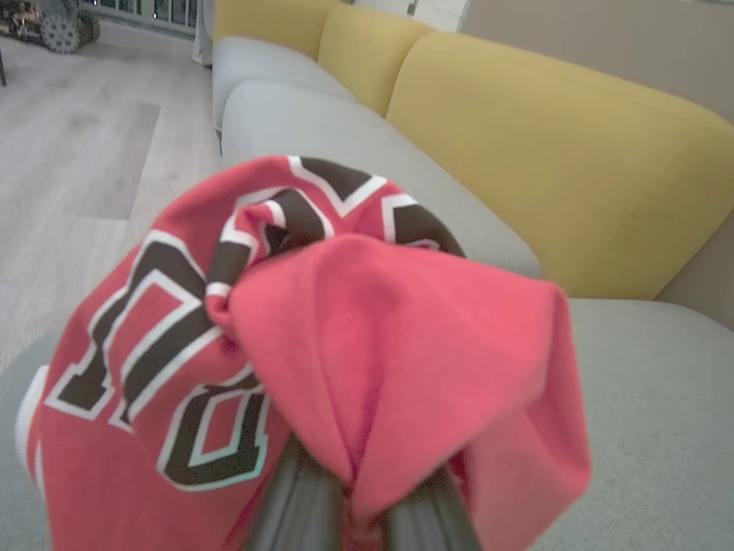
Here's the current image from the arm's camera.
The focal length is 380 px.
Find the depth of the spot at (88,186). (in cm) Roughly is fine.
113cm

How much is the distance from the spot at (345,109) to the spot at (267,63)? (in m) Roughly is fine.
0.62m

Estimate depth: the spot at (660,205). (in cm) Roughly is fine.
68cm

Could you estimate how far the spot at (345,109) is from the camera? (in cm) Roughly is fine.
128cm

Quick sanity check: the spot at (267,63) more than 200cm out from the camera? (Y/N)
N

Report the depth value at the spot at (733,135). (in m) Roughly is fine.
0.68m

